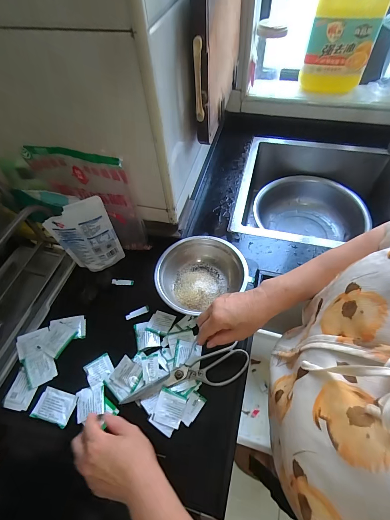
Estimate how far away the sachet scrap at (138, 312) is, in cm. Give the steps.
Opposite edges: (125, 318), (148, 308)
True size ≈ 5.2 cm
Size in pixels = sqrt((148 - 125)^2 + (318 - 308)^2) = 25 px
Focal length ≈ 270 px
Depth = focal length * true size / size in pixels = 270 * 5.2 / 25 = 56.2 cm
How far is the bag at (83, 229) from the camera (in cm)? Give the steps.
Opposite edges: (68, 204), (101, 271)
True size ≈ 15.0 cm
Size in pixels = sqrt((101 - 68)^2 + (271 - 204)^2) = 75 px
Depth = focal length * true size / size in pixels = 270 * 15.0 / 75 = 54.0 cm
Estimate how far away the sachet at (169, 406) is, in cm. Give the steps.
Opposite edges: (174, 392), (163, 425)
True size ≈ 5.7 cm
Size in pixels = sqrt((174 - 163)^2 + (425 - 392)^2) = 35 px
Depth = focal length * true size / size in pixels = 270 * 5.7 / 35 = 44.0 cm
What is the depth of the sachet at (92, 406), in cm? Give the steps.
Opposite edges: (83, 388), (83, 423)
True size ≈ 6.0 cm
Size in pixels = 423 - 388 = 35 px
Depth = focal length * true size / size in pixels = 270 * 6.0 / 35 = 46.3 cm
